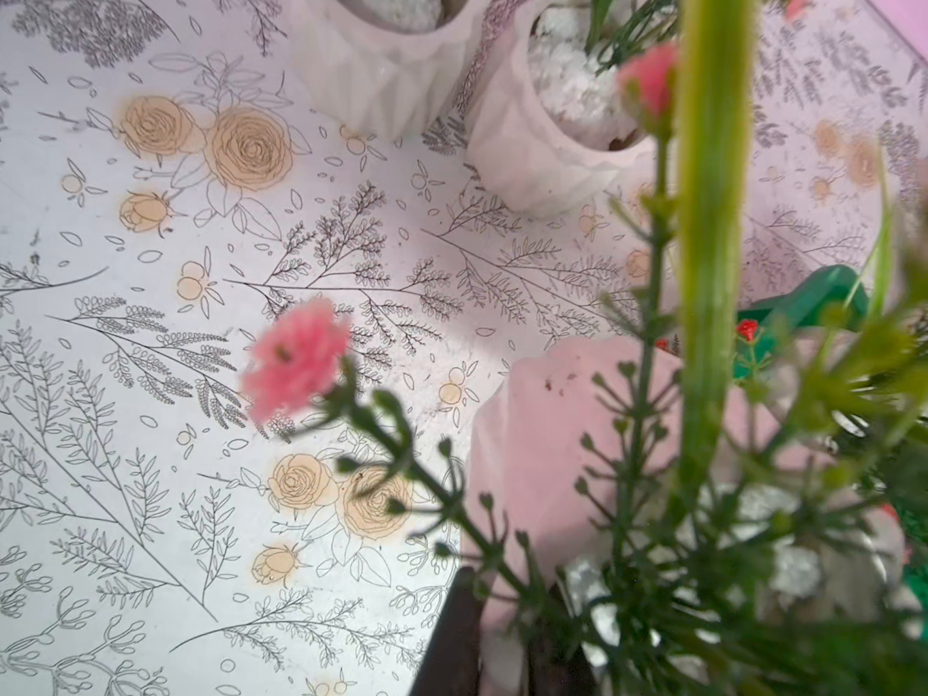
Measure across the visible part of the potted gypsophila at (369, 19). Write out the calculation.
True size: about 7.9 cm
Edges: (289, 19), (482, 19)
Size in pixels = 482 - 289 = 193 px
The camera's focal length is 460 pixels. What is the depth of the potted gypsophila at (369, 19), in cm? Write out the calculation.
Depth = focal length * true size / size in pixels = 460 * 7.9 / 193 = 18.8 cm
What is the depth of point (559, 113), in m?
0.219
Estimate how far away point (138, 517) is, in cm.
21.2
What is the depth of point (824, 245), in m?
0.345
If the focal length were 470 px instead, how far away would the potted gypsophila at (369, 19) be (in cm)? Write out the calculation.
Depth = focal length * true size / size in pixels = 470 * 7.9 / 193 = 19.2 cm
